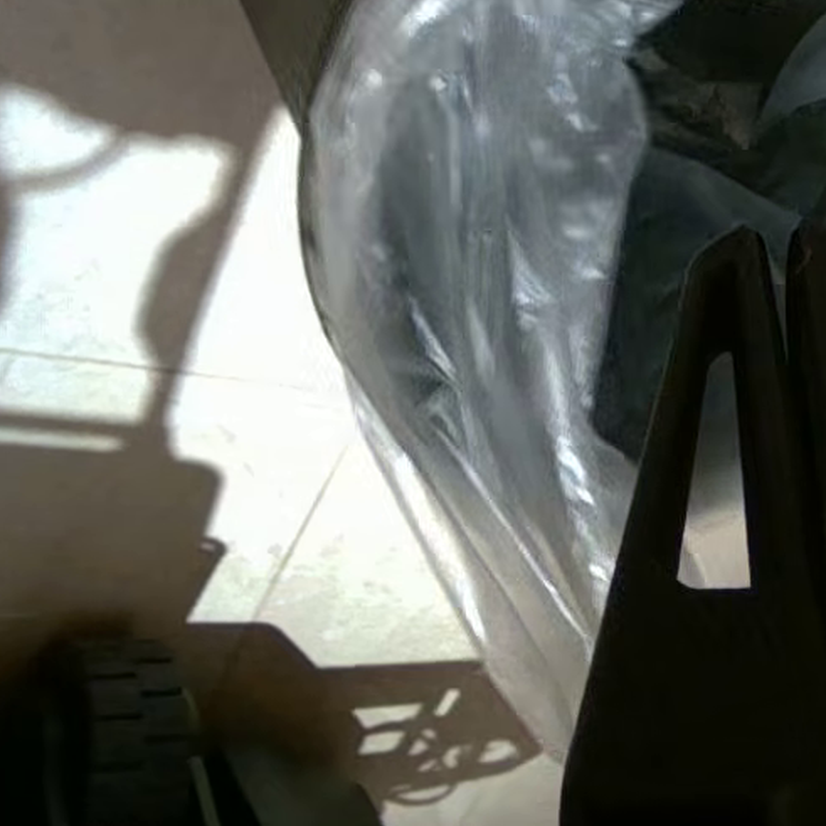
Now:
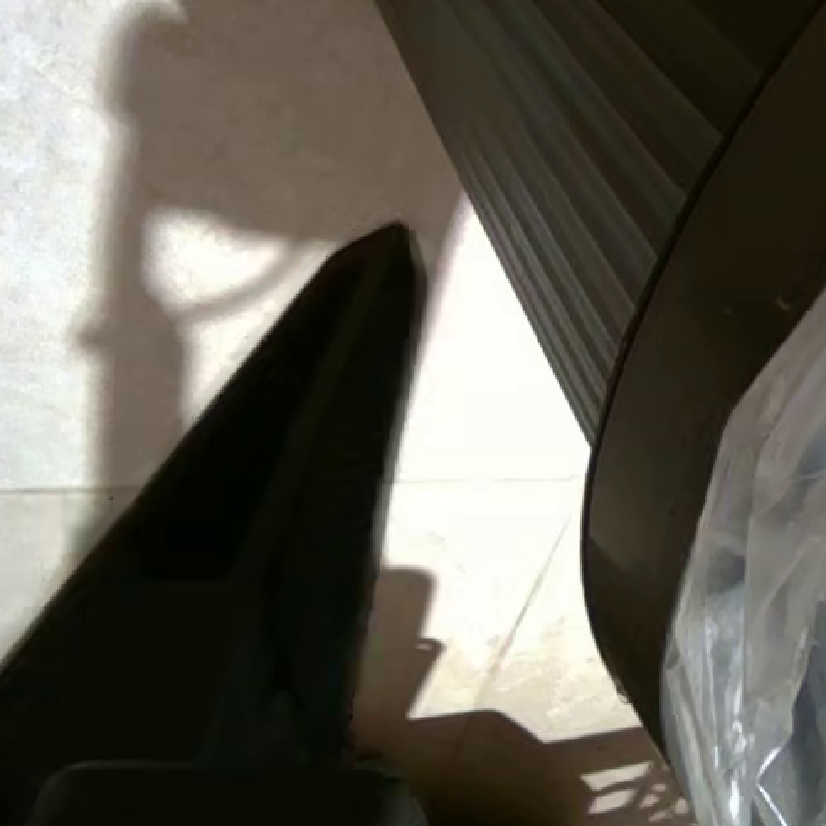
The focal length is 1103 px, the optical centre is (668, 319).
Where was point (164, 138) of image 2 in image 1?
[15, 22]
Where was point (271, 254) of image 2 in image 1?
[99, 139]
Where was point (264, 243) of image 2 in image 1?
[95, 128]
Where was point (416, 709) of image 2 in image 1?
[195, 612]
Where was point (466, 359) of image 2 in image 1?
[261, 268]
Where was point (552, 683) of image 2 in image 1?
[329, 604]
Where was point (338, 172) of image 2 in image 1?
[165, 75]
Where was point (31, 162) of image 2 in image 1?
out of view
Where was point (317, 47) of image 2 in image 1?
out of view
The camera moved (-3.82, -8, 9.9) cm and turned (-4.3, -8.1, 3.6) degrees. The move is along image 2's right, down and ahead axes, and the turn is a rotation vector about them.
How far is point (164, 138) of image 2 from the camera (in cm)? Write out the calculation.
Same point in image 1: (15, 22)
Lens distortion: small
With the camera's turn undone = (15, 22) rotated by (4.3, 8.1, -3.6) degrees = (181, -9)
Parallax in y = -9 - 138 = -147 px
Pixels from centre = -9 - 319 = -328 px
Depth = (focal length * move down - pixels from centre * move ahead) / parallax = (1103 * (-8) - (-328) * 9.9) / (-147) = (-8824 - (-3247.2)) / (-147) = -5576.8 / (-147) = 37.9 cm
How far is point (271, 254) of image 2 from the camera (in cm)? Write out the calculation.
Same point in image 1: (99, 139)
Lens distortion: small
With the camera's turn undone = (99, 139) rotated by (4.3, 8.1, -3.6) degrees = (266, 96)
Parallax in y = 96 - 254 = -158 px
Pixels from centre = 96 - 319 = -223 px
Depth = (focal length * move down - pixels from centre * move ahead) / parallax = (1103 * (-8) - (-223) * 9.9) / (-158) = (-8824 - (-2207.7)) / (-158) = -6616.3 / (-158) = 41.9 cm
